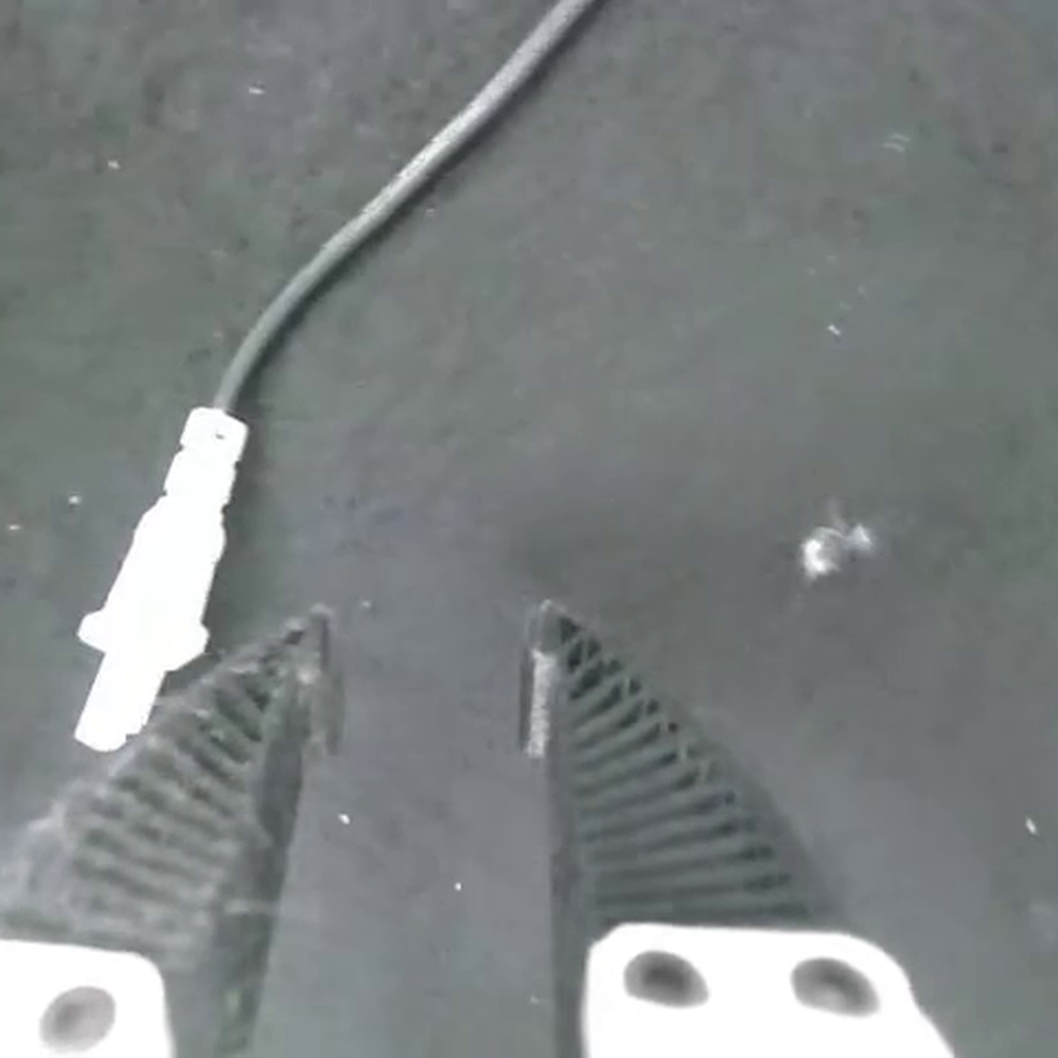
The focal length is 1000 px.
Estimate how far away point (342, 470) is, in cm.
15.9
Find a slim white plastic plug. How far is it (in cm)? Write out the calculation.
Position in the image: (148, 629)
Edges: (87, 743), (246, 436)
Size in the image = sqrt((246 - 87)^2 + (743 - 436)^2) = 346 px
True size ≈ 5.4 cm
Depth = focal length * true size / size in the image = 1000 * 5.4 / 346 = 15.6 cm
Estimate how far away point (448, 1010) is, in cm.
17.8
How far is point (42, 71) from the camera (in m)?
0.15
